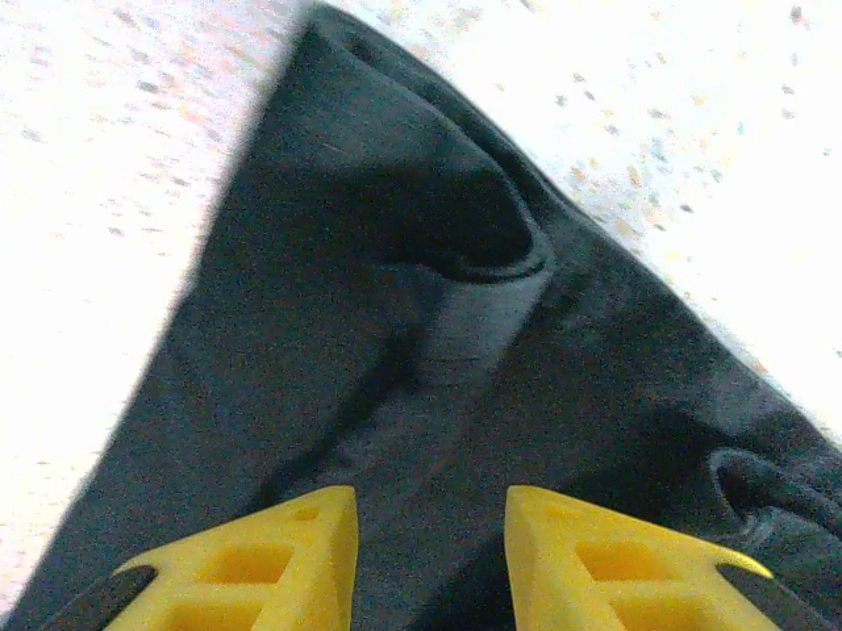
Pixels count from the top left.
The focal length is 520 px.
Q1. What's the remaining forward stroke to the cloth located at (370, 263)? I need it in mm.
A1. 51 millimeters

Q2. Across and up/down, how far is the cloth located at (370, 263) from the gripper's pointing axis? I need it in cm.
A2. 1.5 centimeters left, 2.9 centimeters up

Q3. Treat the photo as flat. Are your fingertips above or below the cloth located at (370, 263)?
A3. below

